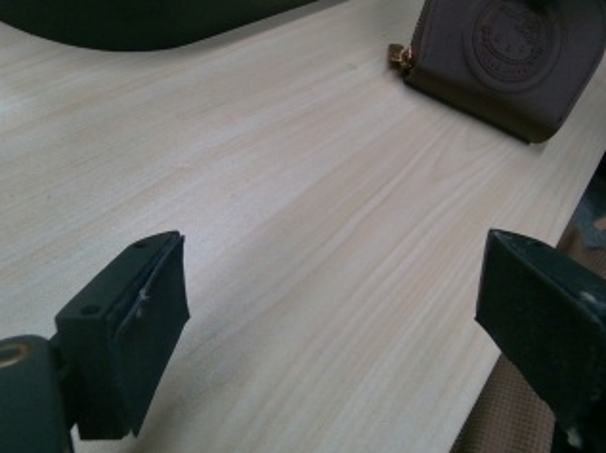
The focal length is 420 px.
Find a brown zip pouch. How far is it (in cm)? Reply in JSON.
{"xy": [501, 56], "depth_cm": 24.6}
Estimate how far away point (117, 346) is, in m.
0.07
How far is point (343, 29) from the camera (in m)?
0.26
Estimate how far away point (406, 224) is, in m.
0.19
